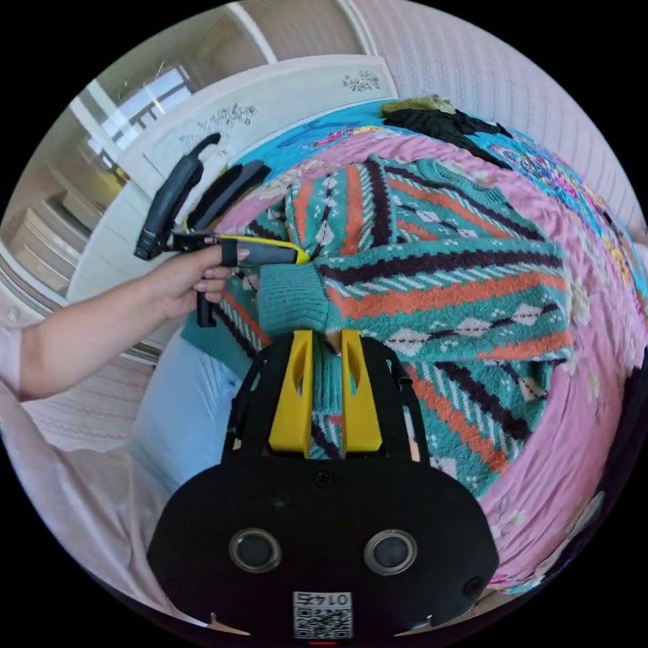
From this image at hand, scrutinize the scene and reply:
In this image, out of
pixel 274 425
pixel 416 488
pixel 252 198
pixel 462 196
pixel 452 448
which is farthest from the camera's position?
pixel 252 198

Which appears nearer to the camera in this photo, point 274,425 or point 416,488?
point 416,488

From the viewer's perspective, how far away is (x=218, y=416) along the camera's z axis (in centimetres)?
31.6

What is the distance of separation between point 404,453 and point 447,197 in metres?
0.380

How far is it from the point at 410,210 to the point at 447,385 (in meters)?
0.275

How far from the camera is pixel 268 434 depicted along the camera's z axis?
62mm

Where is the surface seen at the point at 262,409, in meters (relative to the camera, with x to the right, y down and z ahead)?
(-0.024, 0.032, 0.070)

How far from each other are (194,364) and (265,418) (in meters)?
0.340

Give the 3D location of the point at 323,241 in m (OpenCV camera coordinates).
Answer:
(0.002, -0.138, 0.277)

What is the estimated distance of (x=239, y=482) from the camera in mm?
41

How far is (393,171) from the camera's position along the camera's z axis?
30.6 cm

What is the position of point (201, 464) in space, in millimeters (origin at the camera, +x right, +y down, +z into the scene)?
(-208, 231, 239)

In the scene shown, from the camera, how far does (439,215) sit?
243mm

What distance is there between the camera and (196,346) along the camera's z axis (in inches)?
12.90

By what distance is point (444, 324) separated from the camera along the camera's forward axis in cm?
18.1

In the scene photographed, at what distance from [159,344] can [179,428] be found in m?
1.335

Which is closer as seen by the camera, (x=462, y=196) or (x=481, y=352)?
(x=481, y=352)

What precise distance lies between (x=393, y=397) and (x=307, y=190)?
1.205 ft

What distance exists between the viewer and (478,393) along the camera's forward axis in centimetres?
15.6

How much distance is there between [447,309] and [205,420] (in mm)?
413

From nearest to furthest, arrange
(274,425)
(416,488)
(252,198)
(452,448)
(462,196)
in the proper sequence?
1. (416,488)
2. (274,425)
3. (452,448)
4. (462,196)
5. (252,198)

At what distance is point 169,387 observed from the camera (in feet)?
0.904

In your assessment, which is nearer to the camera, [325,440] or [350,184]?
[325,440]
